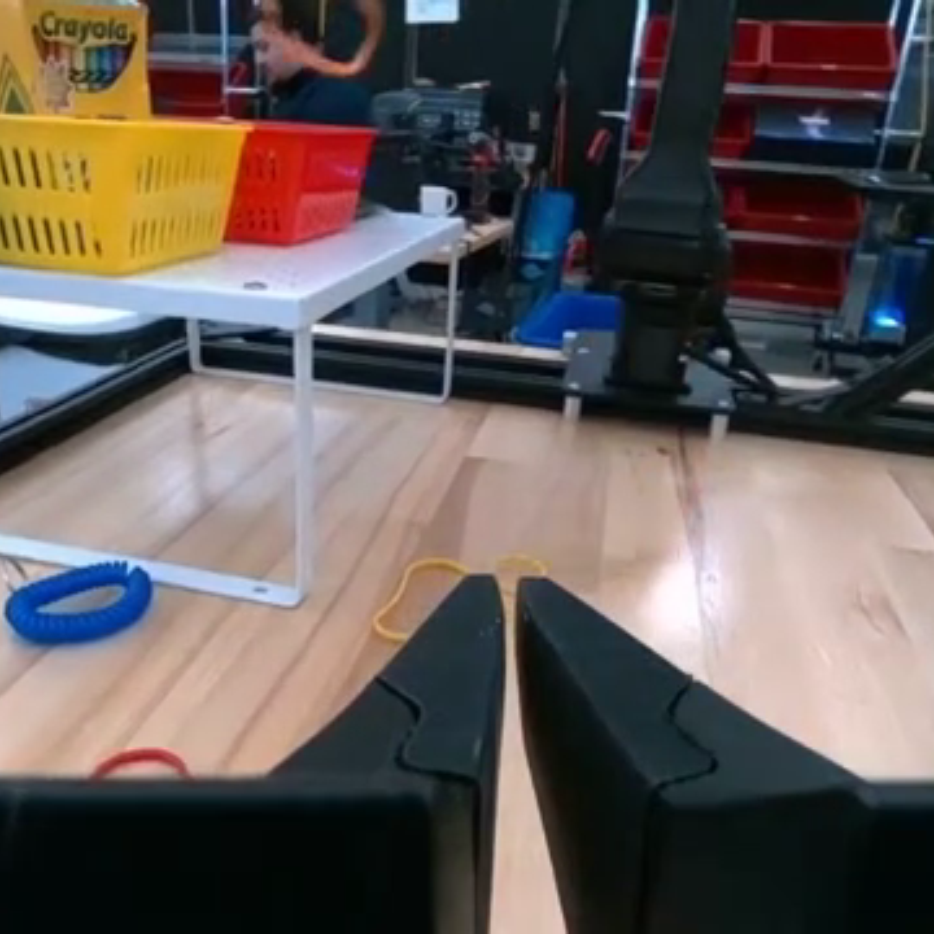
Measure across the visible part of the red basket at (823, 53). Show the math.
Real size ≈ 51.1 cm
Edge pixels: (768, 53), (895, 57)
Apparent size = sqrt((895 - 768)^2 + (57 - 53)^2) = 127 px
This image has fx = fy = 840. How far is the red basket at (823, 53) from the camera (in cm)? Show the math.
Depth = focal length * real size / apparent size = 840 * 51.1 / 127 = 338.0 cm
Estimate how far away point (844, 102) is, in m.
3.549
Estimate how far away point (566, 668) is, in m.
0.079
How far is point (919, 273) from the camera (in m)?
3.402
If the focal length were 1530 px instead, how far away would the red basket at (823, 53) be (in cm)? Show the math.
Depth = focal length * real size / apparent size = 1530 * 51.1 / 127 = 615.6 cm
